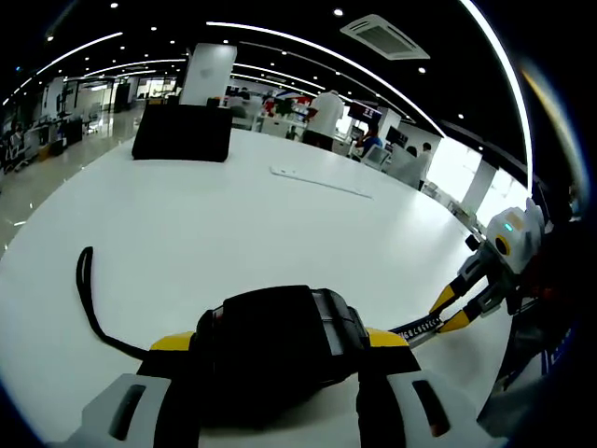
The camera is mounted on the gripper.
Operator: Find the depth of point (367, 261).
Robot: 26.5cm
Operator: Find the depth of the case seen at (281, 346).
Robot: 6.1cm
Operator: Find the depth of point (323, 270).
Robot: 22.6cm
